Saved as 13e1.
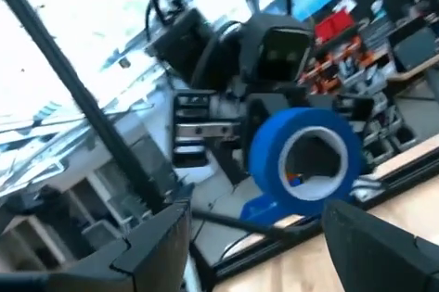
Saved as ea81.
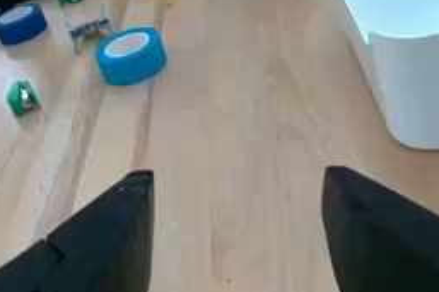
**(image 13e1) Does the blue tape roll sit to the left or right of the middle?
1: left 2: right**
2

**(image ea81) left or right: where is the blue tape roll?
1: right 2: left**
2

